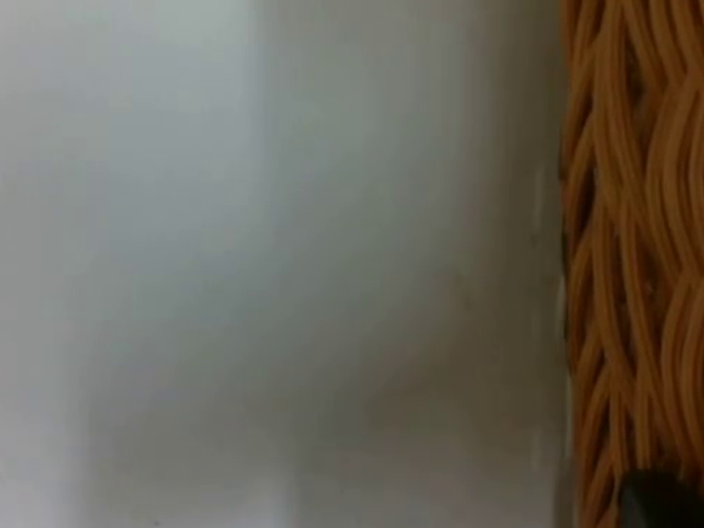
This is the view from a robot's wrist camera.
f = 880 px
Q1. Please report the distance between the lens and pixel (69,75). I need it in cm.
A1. It's 12.0 cm away.

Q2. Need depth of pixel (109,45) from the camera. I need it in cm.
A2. Maybe 12.2 cm.

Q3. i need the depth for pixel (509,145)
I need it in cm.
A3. Estimated at 14.7 cm.

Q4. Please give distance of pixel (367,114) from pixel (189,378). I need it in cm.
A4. Around 4.9 cm.

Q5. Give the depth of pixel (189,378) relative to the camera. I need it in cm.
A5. Close to 12.8 cm.

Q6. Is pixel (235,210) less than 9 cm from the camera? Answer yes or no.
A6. no

